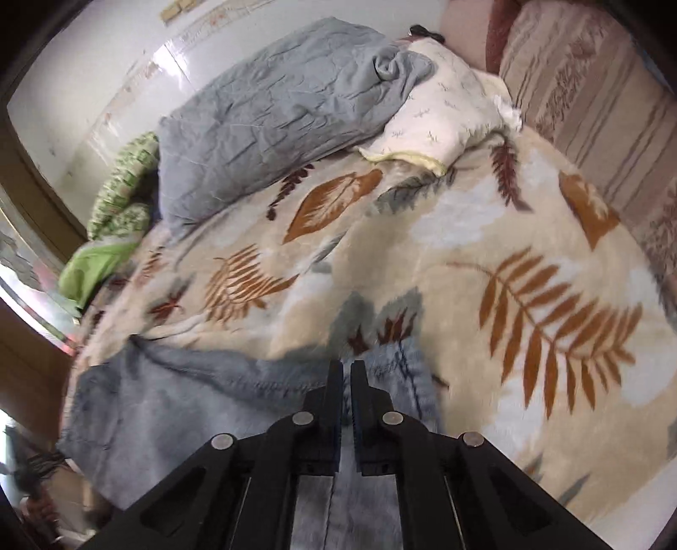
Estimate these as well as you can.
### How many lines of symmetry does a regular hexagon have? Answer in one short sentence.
A regular hexagon has six lines of symmetry.

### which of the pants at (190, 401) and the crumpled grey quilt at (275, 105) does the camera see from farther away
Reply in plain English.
Comparing the crumpled grey quilt at (275, 105) and the pants at (190, 401), the more distant object is the crumpled grey quilt.

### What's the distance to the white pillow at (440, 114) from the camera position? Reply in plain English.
The white pillow at (440, 114) sits 10.8 in from the camera.

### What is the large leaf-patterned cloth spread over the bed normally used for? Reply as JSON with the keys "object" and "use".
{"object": "leaf-patterned blanket", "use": "covering a bed and keeping people warm"}

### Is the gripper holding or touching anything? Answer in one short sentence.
The gripper's tips are at the grey denim item, but it isn't clear whether they are gripping it.

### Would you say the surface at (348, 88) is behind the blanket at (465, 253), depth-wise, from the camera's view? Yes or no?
yes

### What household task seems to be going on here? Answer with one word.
Folding

